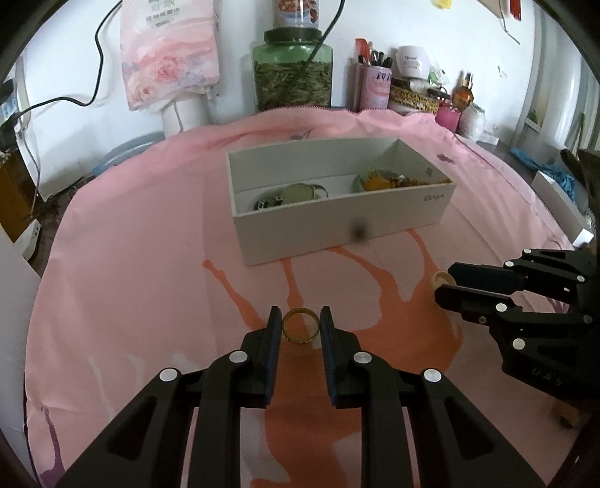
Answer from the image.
How far is the white open box at pixel [338, 225] located from the pink pen tin at pixel [373, 88]? Reply in plain English.
Straight-line distance, the white open box at pixel [338, 225] to the pink pen tin at pixel [373, 88]: 0.324 meters.
Can you measure pixel [264, 309] to pixel [346, 124]? Use a full sentence.
In the real scene, pixel [264, 309] and pixel [346, 124] are separated by 0.319 meters, point to point.
Does pixel [346, 124] lie farther from the camera than the white open box at pixel [338, 225]? Answer yes or no.
Yes
